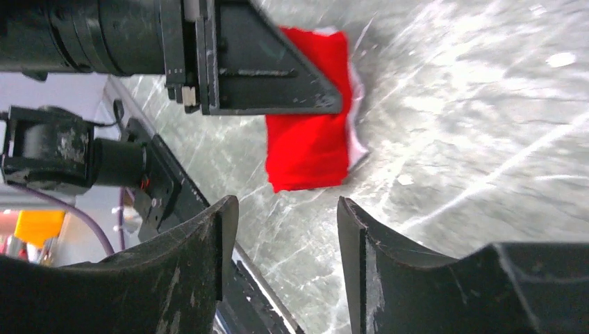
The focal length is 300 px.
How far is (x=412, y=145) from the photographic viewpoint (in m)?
0.18

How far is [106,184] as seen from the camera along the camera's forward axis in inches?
14.88

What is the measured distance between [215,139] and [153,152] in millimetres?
124

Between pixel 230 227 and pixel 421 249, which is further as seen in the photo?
pixel 230 227

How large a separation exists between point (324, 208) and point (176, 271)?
0.507ft

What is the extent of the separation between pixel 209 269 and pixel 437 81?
0.532ft

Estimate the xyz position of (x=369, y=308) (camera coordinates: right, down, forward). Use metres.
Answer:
(0.019, 0.039, 0.083)

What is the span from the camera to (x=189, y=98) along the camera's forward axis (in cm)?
15.9

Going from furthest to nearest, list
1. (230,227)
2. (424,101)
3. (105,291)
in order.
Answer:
(424,101) > (230,227) > (105,291)

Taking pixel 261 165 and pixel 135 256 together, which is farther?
pixel 261 165

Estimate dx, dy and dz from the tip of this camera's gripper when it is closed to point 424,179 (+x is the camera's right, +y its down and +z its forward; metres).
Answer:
(0.080, -0.010, 0.029)

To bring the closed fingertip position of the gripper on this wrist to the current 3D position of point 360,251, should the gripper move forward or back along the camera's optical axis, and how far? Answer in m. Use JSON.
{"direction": "back", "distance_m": 0.058}

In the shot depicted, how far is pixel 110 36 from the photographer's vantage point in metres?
0.16

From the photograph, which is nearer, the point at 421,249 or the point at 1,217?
the point at 421,249

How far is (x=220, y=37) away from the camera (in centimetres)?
16.9

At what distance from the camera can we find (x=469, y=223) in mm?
160

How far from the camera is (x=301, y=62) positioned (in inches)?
7.13

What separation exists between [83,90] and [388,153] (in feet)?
2.05

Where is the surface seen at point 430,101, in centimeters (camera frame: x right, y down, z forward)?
(7.9, -3.9, 18.1)

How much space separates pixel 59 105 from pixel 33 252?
419 millimetres

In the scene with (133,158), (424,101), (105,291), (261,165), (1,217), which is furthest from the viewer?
(1,217)

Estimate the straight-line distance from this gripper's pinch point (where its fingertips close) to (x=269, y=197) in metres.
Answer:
0.12

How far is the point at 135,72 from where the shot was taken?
0.18m

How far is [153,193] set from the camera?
38.5cm

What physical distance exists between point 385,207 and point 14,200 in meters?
0.57

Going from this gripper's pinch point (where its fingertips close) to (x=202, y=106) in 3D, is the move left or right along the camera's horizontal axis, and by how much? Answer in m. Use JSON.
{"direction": "left", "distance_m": 0.049}

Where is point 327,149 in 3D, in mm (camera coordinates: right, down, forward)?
(18, -10, 197)
